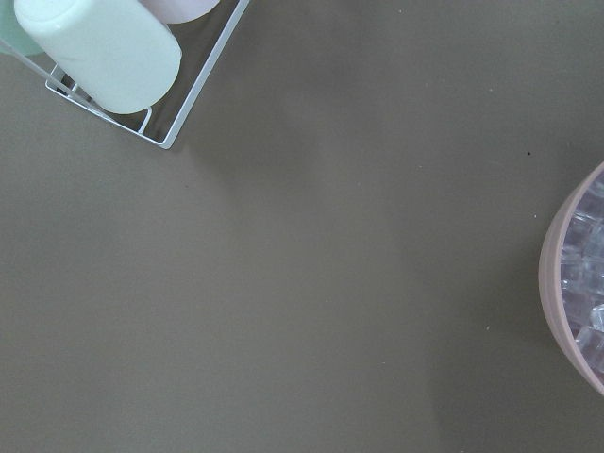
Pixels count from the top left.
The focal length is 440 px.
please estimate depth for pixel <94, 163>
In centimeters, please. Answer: 40.5 centimeters
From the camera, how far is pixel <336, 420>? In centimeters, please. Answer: 36.2 centimeters
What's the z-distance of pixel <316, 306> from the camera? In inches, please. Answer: 14.7 inches
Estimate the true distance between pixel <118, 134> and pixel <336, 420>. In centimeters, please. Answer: 31.9 centimeters
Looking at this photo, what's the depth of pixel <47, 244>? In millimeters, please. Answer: 400 millimeters
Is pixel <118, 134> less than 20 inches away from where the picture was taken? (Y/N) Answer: Y
